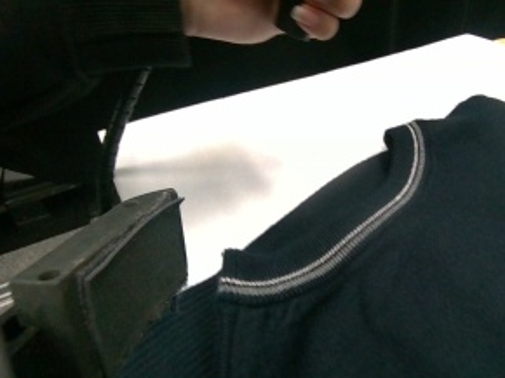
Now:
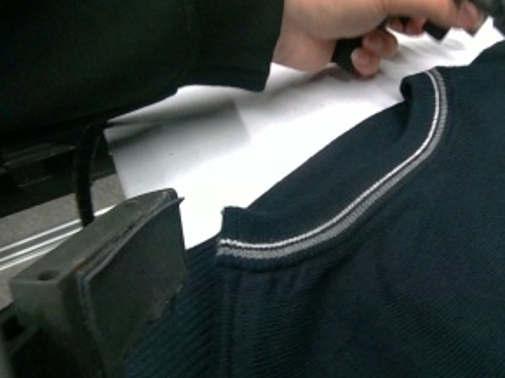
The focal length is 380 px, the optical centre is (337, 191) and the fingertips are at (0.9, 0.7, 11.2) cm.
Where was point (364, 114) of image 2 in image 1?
[351, 161]
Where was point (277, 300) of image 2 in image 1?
[270, 331]
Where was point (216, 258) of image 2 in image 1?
[217, 294]
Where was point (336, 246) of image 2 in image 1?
[323, 284]
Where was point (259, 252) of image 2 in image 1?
[255, 289]
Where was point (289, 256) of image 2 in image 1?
[282, 293]
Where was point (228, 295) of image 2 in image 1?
[227, 327]
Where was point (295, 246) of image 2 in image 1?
[286, 284]
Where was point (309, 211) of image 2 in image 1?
[299, 252]
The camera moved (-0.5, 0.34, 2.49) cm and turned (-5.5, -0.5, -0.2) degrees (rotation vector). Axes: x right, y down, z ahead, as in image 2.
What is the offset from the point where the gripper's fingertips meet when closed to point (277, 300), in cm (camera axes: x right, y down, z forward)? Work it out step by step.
Same point in image 1: (270, 331)
Lens distortion: small, but the point shifts too little to triangulate reliably
Depth ≈ 14.0 cm
Right of the camera = (x - centre x) × depth / focal length = (277 - 337) × 14.0 / 380 = -2.2 cm
Down from the camera = (y - centre y) × depth / focal length = (300 - 191) × 14.0 / 380 = 4.0 cm
Offset = (right, down, depth) - fingertips = (-2.2, 4.0, 14.0) - (0.9, 0.7, 11.2) = (-3.1, 3.3, 2.8) cm
If I closed now, would that point be between the fingertips? no
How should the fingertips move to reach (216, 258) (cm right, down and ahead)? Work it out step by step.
Same point in image 1: (217, 294)
Lens distortion: small
Without the rotation = (217, 294) rotated by (5.5, 0.5, 0.2) degrees = (223, 255)
Parallax in x = 223 - 216 = 7 px, too small to triangulate
Depth ≈ 14.3 cm
Right of the camera = (x - centre x) × depth / focal length = (216 - 337) × 14.3 / 380 = -4.6 cm
Down from the camera = (y - centre y) × depth / focal length = (258 - 191) × 14.3 / 380 = 2.5 cm
Offset = (right, down, depth) - fingertips = (-4.6, 2.5, 14.3) - (0.9, 0.7, 11.2) = (-5.5, 1.8, 3.1) cm
If I closed now, would that point be between the fingertips? no
